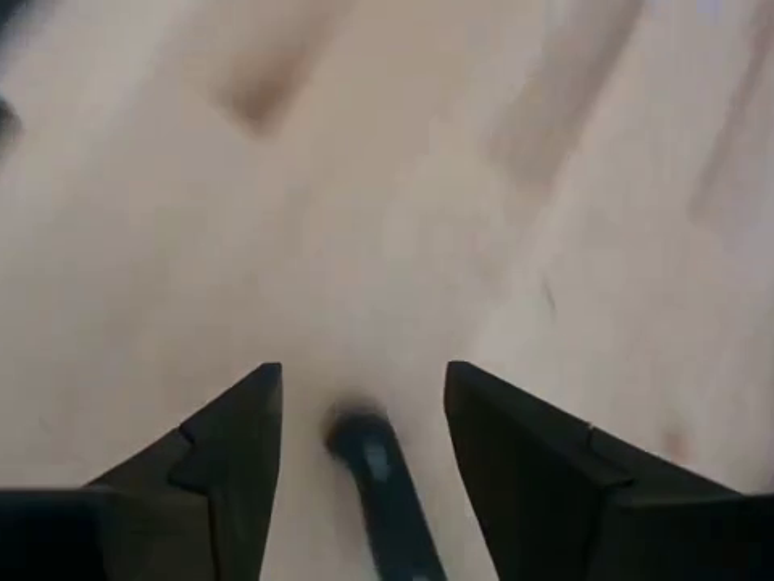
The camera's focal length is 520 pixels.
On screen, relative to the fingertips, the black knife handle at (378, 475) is lower.
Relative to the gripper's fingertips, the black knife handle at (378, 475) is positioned 0.008 m right, 0.047 m down and 0.026 m forward.
